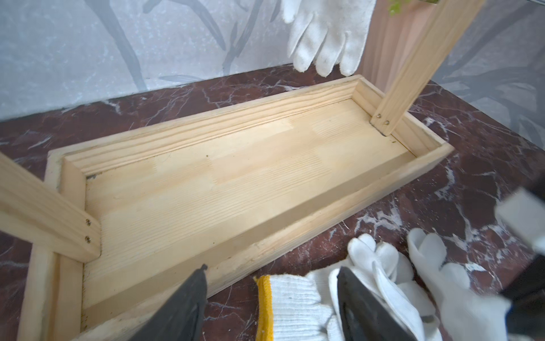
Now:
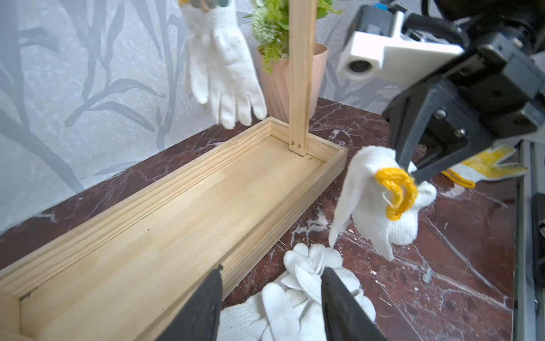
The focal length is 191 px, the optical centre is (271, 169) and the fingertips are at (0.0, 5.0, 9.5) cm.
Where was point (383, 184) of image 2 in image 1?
out of view
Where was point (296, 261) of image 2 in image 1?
[365, 254]
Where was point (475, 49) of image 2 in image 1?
out of view
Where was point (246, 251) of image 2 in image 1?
[318, 224]
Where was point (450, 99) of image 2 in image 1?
out of view
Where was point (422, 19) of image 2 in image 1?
out of view
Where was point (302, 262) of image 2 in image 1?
[374, 259]
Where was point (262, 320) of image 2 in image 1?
[325, 305]
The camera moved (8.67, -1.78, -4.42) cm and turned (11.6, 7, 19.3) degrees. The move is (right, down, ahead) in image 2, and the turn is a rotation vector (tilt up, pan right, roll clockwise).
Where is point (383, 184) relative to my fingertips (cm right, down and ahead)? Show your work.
In image 1: out of view, so can't triangulate
Estimated depth: about 12.5 cm
Right of the camera = (x - centre x) * depth / focal length = (383 - 271) * 12.5 / 191 = 7.3 cm
Down from the camera = (y - centre y) * depth / focal length = (184 - 169) * 12.5 / 191 = 1.0 cm
Offset = (right, down, depth) - fingertips = (7.3, 1.0, 12.5) - (0.0, 5.0, 9.5) = (7.3, -4.0, 3.0) cm
Between the fingers? no
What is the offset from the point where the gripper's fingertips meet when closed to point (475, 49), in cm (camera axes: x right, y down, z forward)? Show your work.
In image 1: out of view, so can't triangulate
Estimated depth: about 13.3 cm
Right of the camera: about 14.2 cm
Down from the camera: about -7.8 cm
Offset = (right, down, depth) - fingertips = (14.2, -7.8, 13.3) - (0.0, 5.0, 9.5) = (14.2, -12.8, 3.8) cm
Between the fingers? no
